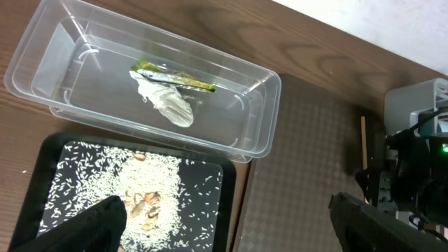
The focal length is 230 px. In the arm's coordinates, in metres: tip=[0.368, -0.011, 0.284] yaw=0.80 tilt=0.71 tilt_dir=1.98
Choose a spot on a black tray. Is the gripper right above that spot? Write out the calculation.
Black tray: at (31, 213)
Where the gripper would land: (168, 179)
Error right in the picture ≈ -0.175 m
Error up in the picture ≈ -0.043 m
Picture right, in the arm's axes = (cos(yaw), sin(yaw)) = (cos(0.80), sin(0.80)) = (0.697, 0.717)
Picture up, in the arm's axes = (-sin(yaw), cos(yaw)) = (-0.717, 0.697)
Move = error right × picture right + error up × picture up = -0.175 × (0.697, 0.717) + (-0.043) × (-0.717, 0.697) = (-0.091, -0.155) m
Target = tip + move = (0.368, -0.011) + (-0.091, -0.155) = (0.277, -0.166) m
Length of the move = √((-0.091)² + (-0.155)²) = 0.180 m
Lined up (within 0.02 m)? 0.180 ≥ 0.02, so no
